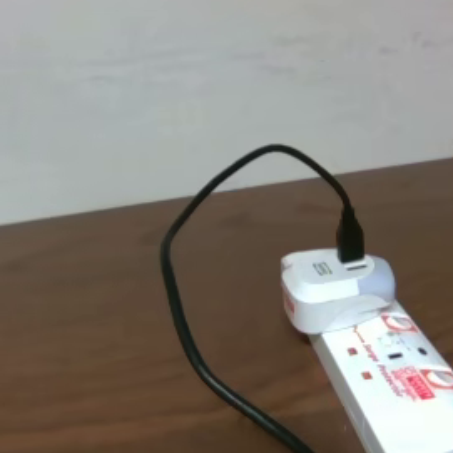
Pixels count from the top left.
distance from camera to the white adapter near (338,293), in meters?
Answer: Its depth is about 0.338 m.
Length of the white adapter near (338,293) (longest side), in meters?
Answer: Looks like 0.070 m.
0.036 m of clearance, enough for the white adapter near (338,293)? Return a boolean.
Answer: false
